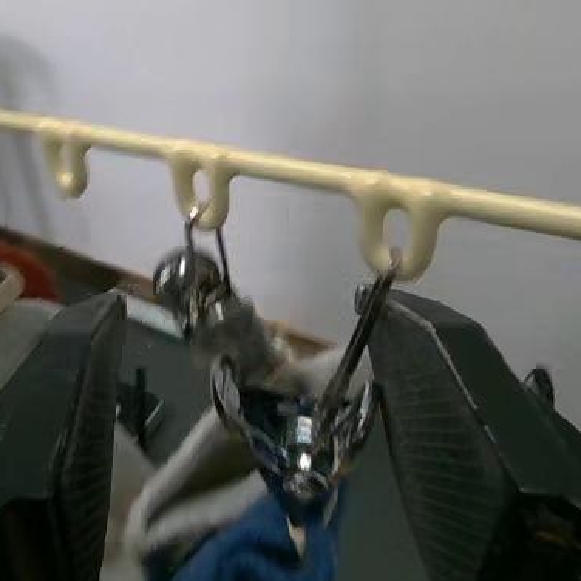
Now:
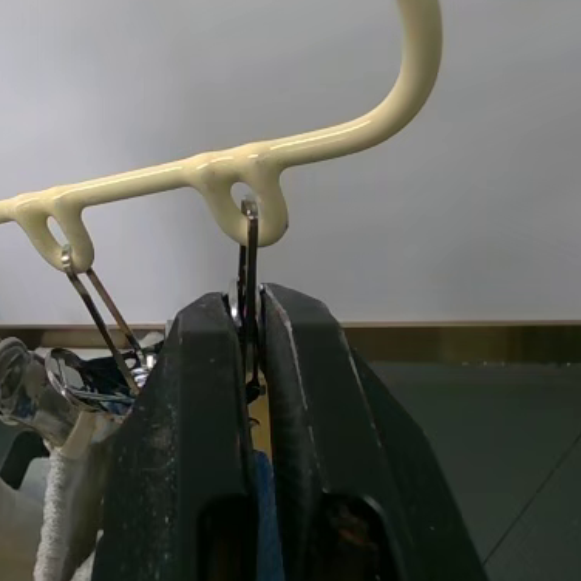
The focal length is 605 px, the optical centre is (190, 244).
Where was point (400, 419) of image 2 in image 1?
on the gripper
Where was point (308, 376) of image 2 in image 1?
on the gripper
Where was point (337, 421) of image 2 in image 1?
on the gripper
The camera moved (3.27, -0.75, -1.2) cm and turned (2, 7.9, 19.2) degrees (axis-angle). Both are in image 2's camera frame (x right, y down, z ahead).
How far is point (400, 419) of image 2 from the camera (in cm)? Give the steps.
Match in image 1: it moves with the camera, so can't triangulate
Depth by eye: about 6.8 cm
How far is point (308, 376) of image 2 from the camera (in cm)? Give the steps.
Match in image 1: it moves with the camera, so can't triangulate
Depth by eye: about 7.2 cm
